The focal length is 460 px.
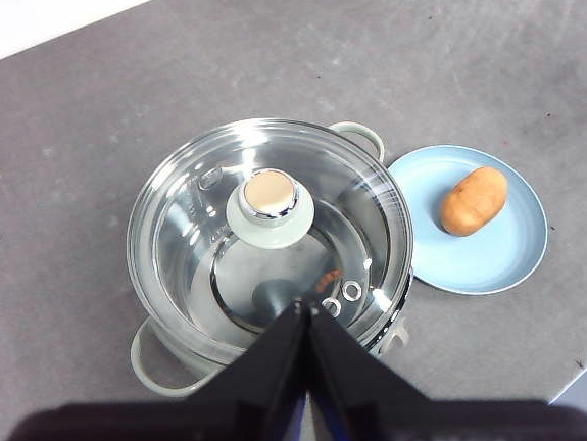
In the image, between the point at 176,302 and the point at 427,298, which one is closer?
the point at 176,302

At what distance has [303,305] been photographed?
0.12 metres

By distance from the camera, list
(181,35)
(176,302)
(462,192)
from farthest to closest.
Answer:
(181,35) → (462,192) → (176,302)

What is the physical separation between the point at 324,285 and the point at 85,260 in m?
0.28

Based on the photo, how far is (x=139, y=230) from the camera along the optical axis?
15.80 inches

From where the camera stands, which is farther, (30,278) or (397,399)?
(30,278)

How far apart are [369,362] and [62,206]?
1.852 ft

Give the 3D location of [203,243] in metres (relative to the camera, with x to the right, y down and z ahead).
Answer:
(-0.086, 0.022, 0.448)

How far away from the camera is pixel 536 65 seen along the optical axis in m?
0.69

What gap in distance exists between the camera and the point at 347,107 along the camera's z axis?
2.123 feet

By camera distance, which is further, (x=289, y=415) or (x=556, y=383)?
(x=556, y=383)

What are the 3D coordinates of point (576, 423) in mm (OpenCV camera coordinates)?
(33, 23, 53)

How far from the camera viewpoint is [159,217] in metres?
0.41

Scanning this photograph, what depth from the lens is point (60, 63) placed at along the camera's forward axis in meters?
0.69

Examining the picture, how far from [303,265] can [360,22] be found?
459 mm

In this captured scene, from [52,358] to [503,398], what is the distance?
45.8 centimetres

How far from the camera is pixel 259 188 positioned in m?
0.36

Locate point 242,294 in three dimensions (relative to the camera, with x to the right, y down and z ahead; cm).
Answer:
(-5.0, 7.3, 45.9)

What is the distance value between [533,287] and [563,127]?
25.4cm

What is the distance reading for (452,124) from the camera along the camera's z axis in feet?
2.08

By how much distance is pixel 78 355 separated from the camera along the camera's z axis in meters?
0.48

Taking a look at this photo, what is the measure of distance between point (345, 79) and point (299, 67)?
70mm

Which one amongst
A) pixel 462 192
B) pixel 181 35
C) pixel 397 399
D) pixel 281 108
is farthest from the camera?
pixel 181 35
